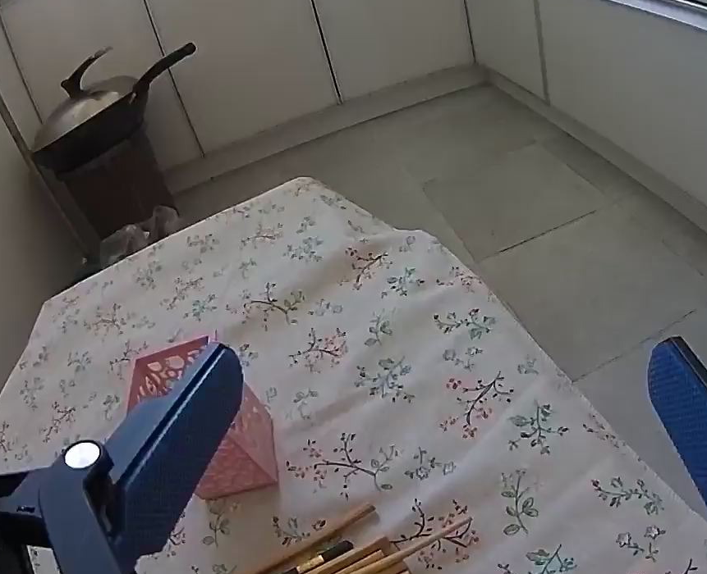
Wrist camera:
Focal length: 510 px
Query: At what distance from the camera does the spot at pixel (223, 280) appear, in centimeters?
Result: It's 55.8 centimeters away.
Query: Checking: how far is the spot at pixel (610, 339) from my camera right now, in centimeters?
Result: I'd say 65.9 centimeters.
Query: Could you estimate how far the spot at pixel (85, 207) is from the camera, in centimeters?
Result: It's about 106.7 centimeters away.
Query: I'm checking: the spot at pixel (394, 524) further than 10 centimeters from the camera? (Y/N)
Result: Y.
